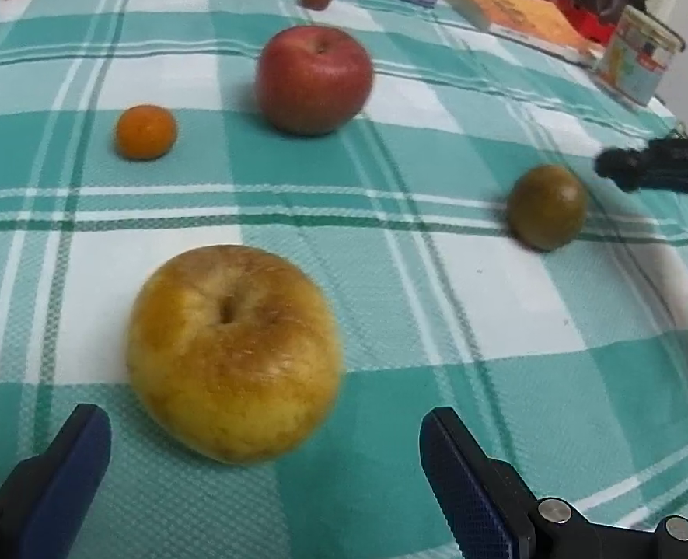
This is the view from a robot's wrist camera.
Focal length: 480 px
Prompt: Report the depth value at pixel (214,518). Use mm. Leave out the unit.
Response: 134

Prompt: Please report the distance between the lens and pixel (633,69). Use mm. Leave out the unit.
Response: 507

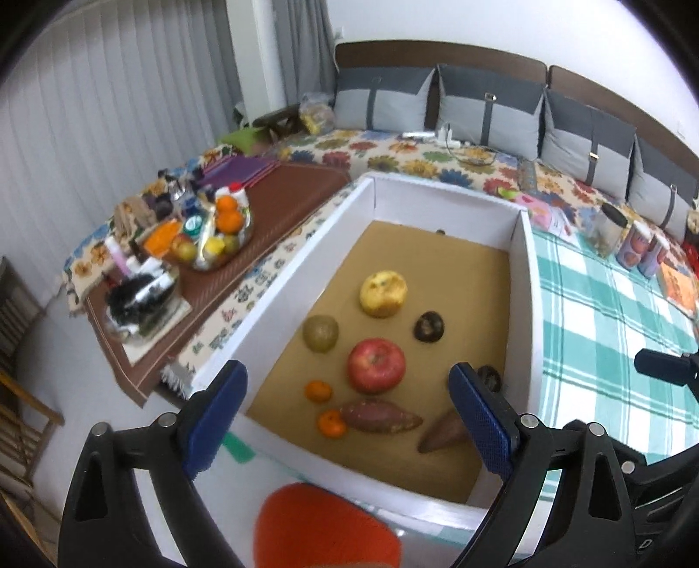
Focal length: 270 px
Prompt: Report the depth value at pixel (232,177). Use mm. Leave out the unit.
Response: 964

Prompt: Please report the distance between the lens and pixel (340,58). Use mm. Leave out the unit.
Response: 1253

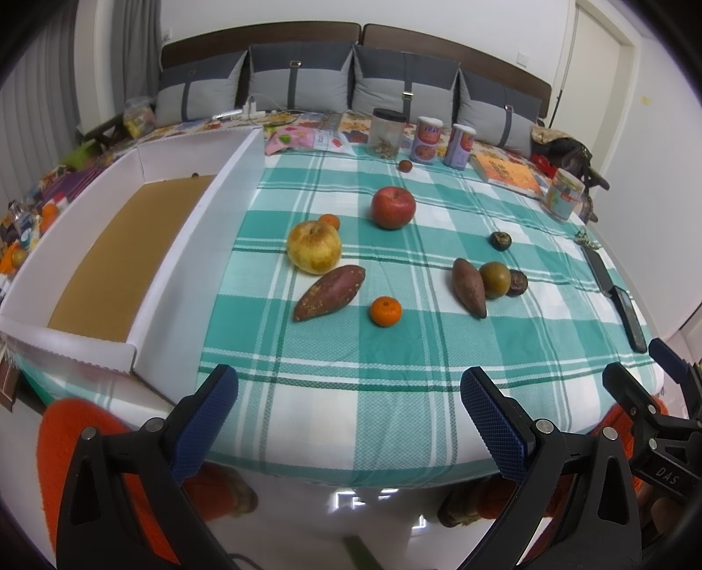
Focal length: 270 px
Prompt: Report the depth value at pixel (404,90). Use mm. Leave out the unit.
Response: 1092

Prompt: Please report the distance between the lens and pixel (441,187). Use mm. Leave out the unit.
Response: 536

